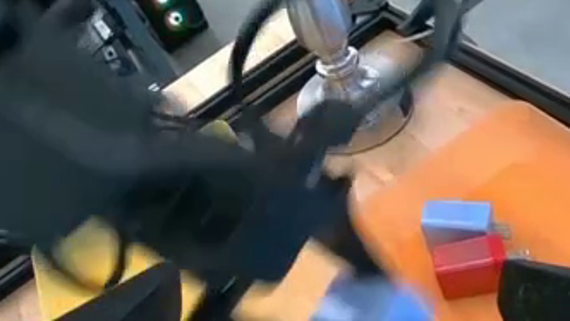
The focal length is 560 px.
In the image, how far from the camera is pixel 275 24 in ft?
2.743

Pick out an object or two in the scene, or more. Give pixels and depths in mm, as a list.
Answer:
- red block [469, 263]: 422 mm
- lavender block [455, 220]: 451 mm

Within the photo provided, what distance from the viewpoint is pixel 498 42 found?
1.919m

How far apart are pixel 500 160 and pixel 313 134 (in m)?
0.361

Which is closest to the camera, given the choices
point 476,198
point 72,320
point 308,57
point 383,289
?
point 72,320

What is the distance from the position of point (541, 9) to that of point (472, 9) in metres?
0.244

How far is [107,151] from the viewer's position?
0.549 feet

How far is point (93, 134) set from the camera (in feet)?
0.548

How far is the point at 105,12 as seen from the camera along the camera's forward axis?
2.302m

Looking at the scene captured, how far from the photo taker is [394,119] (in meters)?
0.599

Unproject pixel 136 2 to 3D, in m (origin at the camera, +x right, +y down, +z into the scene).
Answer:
(-0.649, -0.688, 2.486)

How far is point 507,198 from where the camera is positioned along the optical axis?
0.500 m

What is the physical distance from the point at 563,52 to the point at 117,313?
77.14 inches

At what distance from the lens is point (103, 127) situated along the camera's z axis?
168mm

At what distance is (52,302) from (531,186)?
0.473 m

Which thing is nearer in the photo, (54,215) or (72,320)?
(72,320)

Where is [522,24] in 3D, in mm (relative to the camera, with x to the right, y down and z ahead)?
(823, -467, 1935)
